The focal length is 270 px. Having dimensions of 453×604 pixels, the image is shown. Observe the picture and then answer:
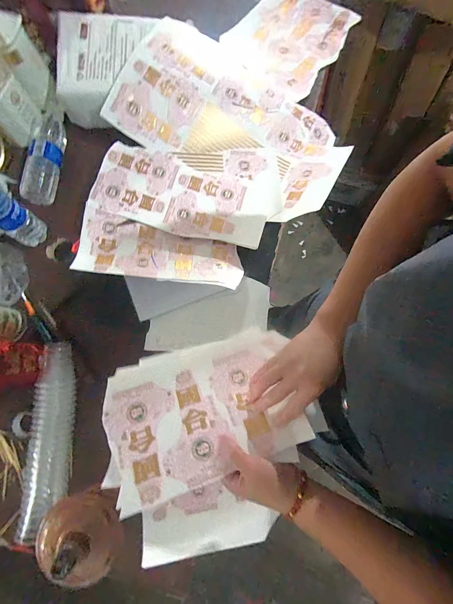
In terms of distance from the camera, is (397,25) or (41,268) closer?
(41,268)

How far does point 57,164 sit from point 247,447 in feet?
2.147

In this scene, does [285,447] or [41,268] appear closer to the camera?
[285,447]

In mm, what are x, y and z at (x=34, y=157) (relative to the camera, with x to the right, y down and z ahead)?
(-387, -291, 551)

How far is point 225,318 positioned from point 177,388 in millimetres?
210

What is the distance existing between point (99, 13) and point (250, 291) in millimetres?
640

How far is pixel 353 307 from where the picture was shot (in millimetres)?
355

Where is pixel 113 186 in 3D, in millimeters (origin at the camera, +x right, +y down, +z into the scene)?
(-229, -234, 557)

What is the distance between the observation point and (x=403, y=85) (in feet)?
3.035

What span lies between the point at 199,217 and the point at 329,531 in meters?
0.541

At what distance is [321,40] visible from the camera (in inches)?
28.95

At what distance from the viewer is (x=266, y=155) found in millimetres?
647

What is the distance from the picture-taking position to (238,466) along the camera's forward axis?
0.352 metres

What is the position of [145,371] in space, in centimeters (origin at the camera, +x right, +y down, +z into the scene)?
(-12.6, 10.7, 42.5)

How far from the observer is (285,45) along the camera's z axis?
2.386 feet

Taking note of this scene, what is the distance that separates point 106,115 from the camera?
21.11 inches

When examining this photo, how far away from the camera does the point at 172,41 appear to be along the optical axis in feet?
1.843

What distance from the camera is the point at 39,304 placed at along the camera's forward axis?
542 millimetres

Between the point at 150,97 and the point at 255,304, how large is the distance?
0.474 meters

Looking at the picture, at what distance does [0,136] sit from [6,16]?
7.66 inches

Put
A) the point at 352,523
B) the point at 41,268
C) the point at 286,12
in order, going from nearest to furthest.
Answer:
1. the point at 352,523
2. the point at 41,268
3. the point at 286,12

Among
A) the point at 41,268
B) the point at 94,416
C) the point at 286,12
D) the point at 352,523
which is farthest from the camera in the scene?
the point at 286,12

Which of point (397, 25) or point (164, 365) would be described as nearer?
point (164, 365)
